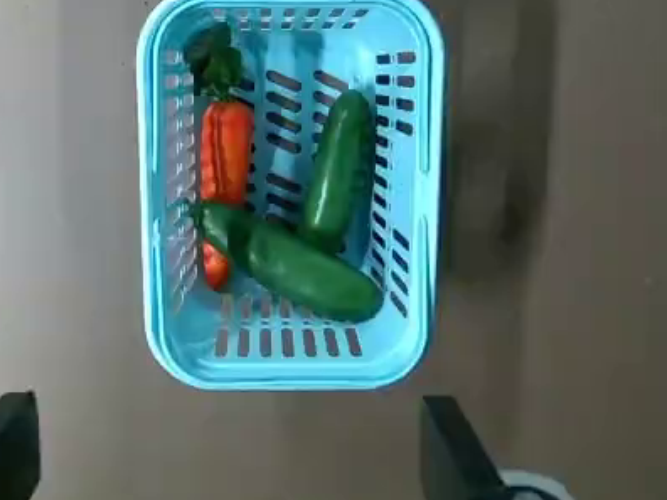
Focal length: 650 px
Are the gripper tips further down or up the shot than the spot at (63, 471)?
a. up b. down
a.

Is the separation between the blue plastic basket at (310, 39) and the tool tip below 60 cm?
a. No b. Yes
b.

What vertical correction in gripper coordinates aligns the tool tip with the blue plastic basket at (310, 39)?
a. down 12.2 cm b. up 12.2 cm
b.

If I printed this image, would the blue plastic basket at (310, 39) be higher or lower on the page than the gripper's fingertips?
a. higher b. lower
a.

